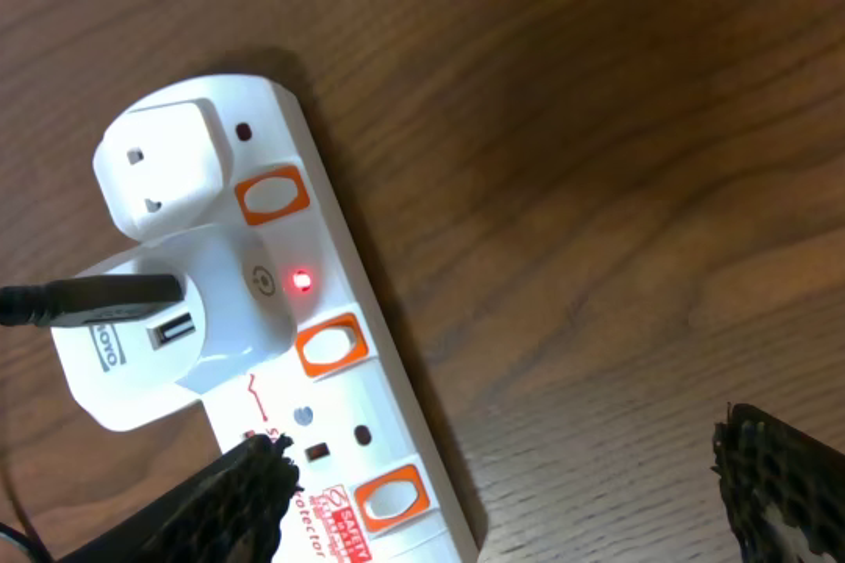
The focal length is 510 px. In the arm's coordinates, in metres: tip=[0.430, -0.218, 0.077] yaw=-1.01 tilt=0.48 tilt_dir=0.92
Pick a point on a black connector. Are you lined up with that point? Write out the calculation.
Black connector: pixel (100, 299)
Going straight down, the gripper lands at: (527, 382)
Gap right in the picture ≈ -0.092 m
Gap up in the picture ≈ 0.029 m
Picture right, in the arm's axes = (cos(yaw), sin(yaw)) = (cos(-1.01), sin(-1.01)) = (0.532, -0.847)
Picture up, in the arm's axes = (-sin(yaw), cos(yaw)) = (0.847, 0.532)
Move = gap right × picture right + gap up × picture up = -0.092 × (0.532, -0.847) + 0.029 × (0.847, 0.532) = (-0.024, 0.093) m
New position = tip + move = (0.430, -0.218) + (-0.024, 0.093) = (0.406, -0.125) m
Distance to move = √((-0.024)² + 0.093²) = 0.096 m
Lined up (within 0.02 m)? 0.096 ≥ 0.02, so no
